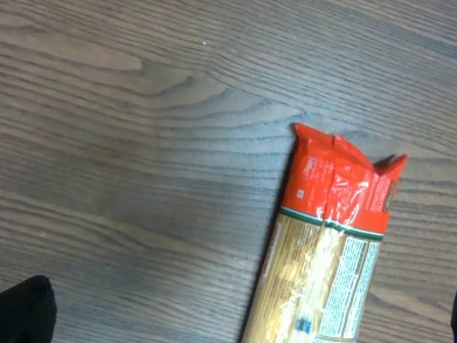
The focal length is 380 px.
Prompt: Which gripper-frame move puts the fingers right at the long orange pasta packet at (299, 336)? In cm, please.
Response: 3.8 cm to the right / 16.0 cm down / 12.1 cm forward

